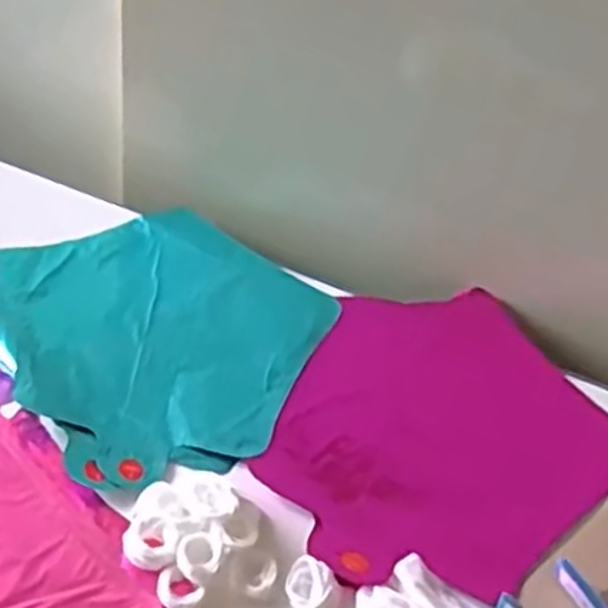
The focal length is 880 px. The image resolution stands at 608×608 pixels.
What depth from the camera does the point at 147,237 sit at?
686 mm

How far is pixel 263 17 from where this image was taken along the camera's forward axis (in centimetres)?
64.6

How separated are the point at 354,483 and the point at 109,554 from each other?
6.25 inches

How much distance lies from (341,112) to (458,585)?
0.367 m

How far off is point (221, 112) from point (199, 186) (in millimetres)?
65

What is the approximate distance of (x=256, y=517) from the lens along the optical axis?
0.506 meters

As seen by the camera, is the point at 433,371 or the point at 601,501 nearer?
the point at 601,501

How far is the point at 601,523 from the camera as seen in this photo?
1.827ft

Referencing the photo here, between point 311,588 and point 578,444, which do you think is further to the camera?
point 578,444

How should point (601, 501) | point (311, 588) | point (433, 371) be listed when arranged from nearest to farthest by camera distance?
point (311, 588) < point (601, 501) < point (433, 371)

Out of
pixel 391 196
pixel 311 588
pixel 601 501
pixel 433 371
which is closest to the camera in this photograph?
pixel 311 588

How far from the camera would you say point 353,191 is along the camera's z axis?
0.730 metres

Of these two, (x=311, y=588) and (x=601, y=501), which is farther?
(x=601, y=501)

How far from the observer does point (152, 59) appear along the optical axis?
66.3 cm

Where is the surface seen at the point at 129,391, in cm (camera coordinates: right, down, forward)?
(-11.6, 5.8, 56.9)

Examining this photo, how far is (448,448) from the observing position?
1.924 ft

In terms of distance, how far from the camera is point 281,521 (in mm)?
514

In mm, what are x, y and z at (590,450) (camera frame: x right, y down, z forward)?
(179, 95, 599)

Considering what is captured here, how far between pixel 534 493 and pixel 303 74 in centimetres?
34.0

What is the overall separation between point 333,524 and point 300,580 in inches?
1.86

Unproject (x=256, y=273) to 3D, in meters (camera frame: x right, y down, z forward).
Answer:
(-0.039, -0.023, 0.679)

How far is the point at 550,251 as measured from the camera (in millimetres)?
740

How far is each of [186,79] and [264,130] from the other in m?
0.072
